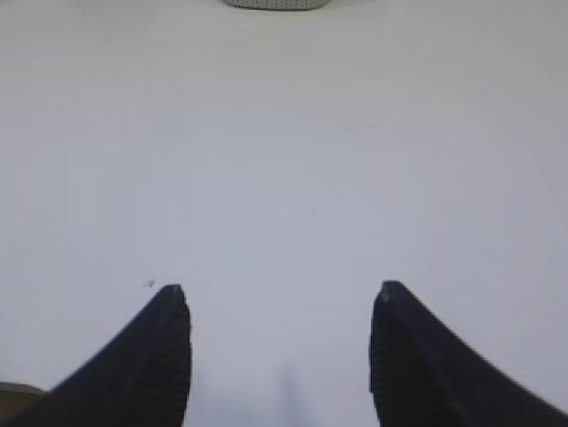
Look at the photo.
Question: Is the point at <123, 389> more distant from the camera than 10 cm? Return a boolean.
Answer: False

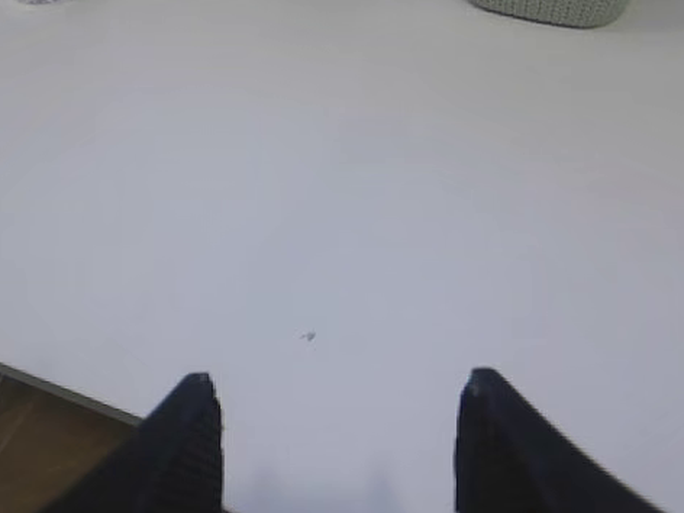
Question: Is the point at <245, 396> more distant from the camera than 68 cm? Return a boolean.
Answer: False

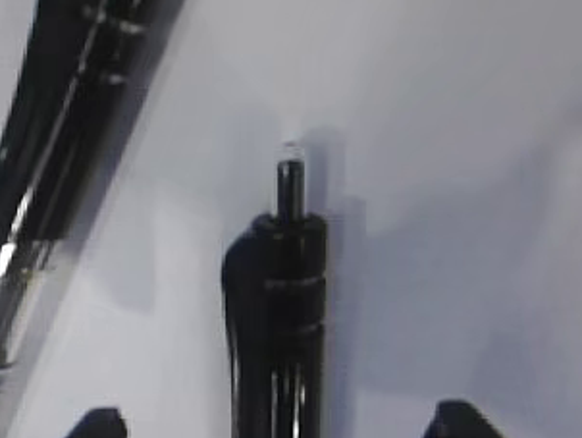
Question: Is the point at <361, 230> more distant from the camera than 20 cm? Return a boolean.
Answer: False

